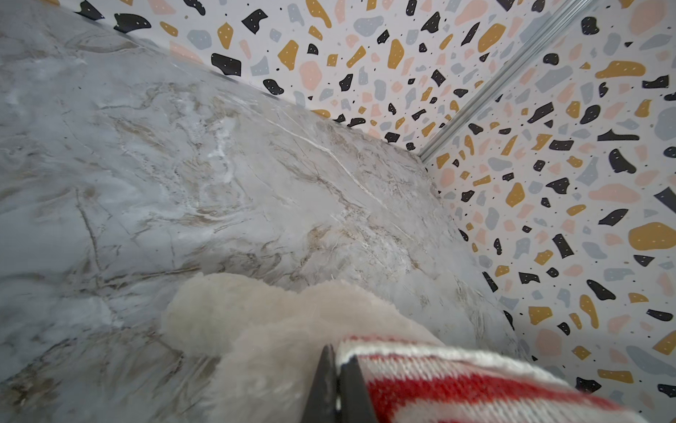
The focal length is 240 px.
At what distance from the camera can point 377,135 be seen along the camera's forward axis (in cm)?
77.3

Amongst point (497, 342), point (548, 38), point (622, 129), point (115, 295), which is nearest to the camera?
point (115, 295)

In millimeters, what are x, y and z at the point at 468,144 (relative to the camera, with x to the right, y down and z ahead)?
(418, -198, 791)

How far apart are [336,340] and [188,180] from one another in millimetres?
305

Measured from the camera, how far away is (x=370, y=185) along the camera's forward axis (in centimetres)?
57.0

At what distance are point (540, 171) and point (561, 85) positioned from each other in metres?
0.205

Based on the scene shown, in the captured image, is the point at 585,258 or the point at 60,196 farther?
the point at 585,258

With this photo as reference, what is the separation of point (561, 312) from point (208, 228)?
786 mm

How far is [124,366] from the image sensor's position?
0.647 feet

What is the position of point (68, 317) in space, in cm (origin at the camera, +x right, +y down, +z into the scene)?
(-22.1, 8.1, 19.5)

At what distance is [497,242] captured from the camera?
2.307ft

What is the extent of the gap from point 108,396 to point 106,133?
268 millimetres

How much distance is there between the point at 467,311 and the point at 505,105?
1.879ft

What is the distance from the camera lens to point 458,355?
93 mm

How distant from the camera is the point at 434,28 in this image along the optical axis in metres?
0.574

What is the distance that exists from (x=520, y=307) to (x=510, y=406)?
732 mm

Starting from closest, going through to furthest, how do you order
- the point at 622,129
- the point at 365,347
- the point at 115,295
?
the point at 365,347
the point at 115,295
the point at 622,129

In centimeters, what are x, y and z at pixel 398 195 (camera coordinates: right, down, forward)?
(15.3, -3.6, 62.2)

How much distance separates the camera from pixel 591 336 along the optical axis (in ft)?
1.783

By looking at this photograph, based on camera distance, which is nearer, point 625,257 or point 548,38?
point 625,257

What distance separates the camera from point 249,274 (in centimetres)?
29.7

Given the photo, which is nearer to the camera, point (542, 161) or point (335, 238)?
point (335, 238)

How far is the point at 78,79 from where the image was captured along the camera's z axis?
0.314 metres
